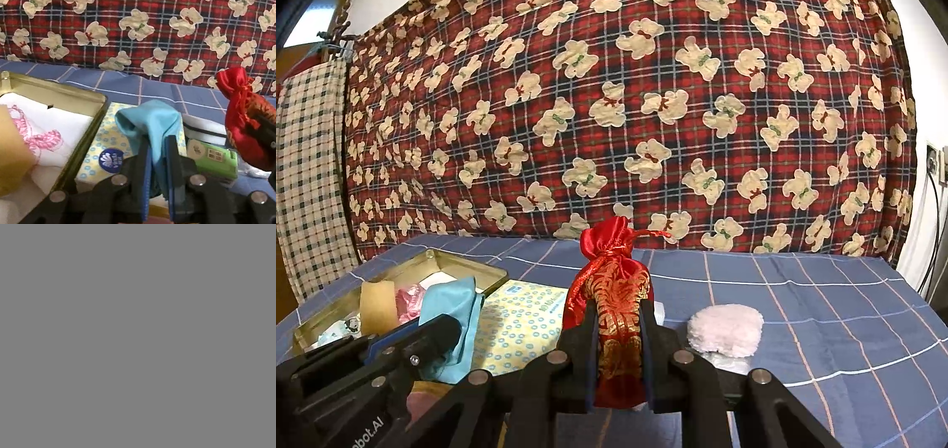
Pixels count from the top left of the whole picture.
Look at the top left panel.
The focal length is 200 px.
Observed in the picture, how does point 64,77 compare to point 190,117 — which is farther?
point 64,77

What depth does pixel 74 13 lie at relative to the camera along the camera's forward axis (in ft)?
1.242

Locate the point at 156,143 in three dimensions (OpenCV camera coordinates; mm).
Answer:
(10, 18, 108)

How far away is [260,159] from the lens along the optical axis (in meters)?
0.126

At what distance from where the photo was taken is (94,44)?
42.5cm

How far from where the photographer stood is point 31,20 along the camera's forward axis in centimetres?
38.0

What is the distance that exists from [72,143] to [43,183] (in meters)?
0.088

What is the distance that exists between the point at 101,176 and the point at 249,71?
488 mm

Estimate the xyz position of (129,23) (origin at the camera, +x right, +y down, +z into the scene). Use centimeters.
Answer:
(-2.2, -19.0, 39.8)

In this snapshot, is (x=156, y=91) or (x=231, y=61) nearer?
(x=156, y=91)

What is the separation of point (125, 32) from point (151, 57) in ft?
0.283

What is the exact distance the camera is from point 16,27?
391 mm

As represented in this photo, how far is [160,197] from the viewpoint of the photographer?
14.6cm

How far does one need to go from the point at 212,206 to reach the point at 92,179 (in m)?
0.104

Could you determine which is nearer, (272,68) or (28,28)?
(28,28)

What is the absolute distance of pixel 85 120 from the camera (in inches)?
10.84

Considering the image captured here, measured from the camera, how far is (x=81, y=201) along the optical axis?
0.073 meters

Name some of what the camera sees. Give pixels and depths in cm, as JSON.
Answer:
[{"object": "gold tin", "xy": [86, 94], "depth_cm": 26.4}, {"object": "blue cloth", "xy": [151, 123], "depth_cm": 11.4}]
